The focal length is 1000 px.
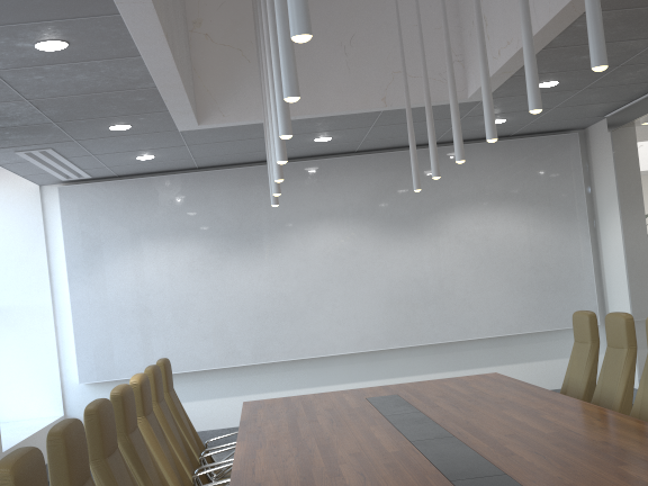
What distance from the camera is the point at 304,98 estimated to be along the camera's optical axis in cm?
959

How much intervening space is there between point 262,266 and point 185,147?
2.22m

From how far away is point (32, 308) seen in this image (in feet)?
40.8

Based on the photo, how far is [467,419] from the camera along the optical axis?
20.8 ft

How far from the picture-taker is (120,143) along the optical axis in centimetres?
1009

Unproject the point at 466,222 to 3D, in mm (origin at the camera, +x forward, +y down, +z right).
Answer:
(12667, -261, 1801)

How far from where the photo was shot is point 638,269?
1155 centimetres

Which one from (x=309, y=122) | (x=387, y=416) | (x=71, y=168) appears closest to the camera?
(x=387, y=416)

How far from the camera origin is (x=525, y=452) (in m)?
4.97

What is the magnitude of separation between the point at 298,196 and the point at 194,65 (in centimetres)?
332

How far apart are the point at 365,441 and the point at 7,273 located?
783cm

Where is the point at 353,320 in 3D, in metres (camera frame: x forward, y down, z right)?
(12.51, 0.97, 0.37)

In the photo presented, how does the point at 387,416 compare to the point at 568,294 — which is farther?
the point at 568,294

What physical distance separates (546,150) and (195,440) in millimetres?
6706

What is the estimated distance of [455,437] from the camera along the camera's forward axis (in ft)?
18.6

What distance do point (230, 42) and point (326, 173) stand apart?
10.9 ft

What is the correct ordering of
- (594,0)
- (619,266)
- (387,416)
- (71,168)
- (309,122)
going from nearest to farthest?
(594,0)
(387,416)
(309,122)
(71,168)
(619,266)

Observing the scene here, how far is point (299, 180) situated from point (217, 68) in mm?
3203

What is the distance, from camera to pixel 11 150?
976 centimetres

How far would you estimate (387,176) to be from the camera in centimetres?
1263

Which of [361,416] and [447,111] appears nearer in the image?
[361,416]

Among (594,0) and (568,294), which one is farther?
(568,294)

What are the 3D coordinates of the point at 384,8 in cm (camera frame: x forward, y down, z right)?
(969, -225, 58)
